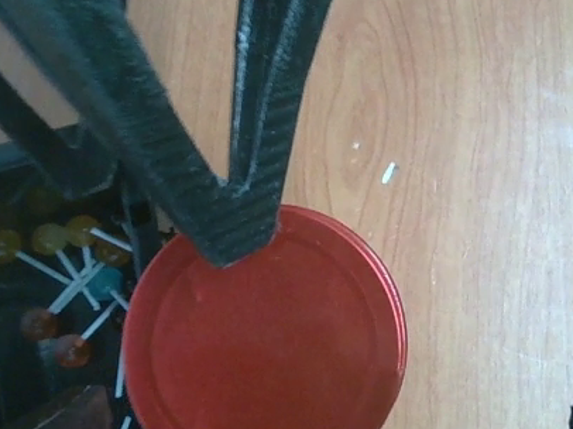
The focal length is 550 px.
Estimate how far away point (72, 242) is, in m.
0.241
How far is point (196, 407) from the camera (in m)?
0.122
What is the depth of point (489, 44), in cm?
25.8
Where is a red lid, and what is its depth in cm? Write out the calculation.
Pixel: (266, 361)
Edges: (128, 393), (403, 316)
Size in pixels = √((403 − 128)² + (393 − 316)²) = 286 px
Real size ≈ 6.3 cm
Distance from the camera = focal length × real size / size in pixels = 550 × 6.3 / 286 = 12.1 cm
